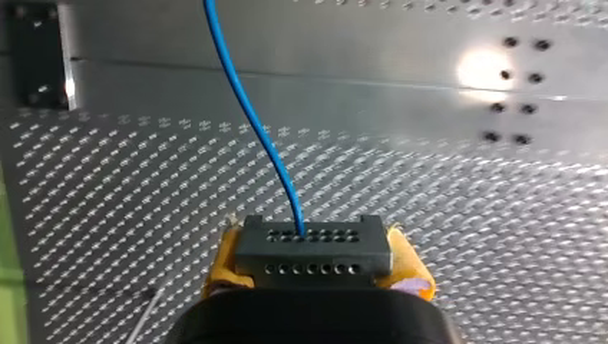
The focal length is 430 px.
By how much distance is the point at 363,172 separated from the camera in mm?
444

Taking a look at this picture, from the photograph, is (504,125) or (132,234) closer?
(504,125)

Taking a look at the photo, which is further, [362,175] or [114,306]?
[114,306]

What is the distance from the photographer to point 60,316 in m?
0.51

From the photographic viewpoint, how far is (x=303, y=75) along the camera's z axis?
0.41 metres

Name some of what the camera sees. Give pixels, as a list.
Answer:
- connector (313,252)
- blue cable (253,123)

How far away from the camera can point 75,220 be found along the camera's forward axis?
46.9 cm

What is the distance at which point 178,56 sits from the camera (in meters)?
0.41

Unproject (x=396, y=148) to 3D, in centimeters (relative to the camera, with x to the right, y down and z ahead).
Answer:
(9.2, -3.6, 43.6)

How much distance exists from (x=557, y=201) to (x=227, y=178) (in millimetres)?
343

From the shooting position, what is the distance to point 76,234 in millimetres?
475

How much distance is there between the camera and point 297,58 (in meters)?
0.41

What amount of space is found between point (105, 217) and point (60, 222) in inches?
1.98

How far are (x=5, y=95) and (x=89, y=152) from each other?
9.5 cm

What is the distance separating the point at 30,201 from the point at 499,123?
0.49 meters

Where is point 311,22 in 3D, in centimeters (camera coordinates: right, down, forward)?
(0.6, -14.9, 39.9)

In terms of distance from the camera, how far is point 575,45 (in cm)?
40.1

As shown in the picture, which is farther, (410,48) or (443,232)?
(443,232)
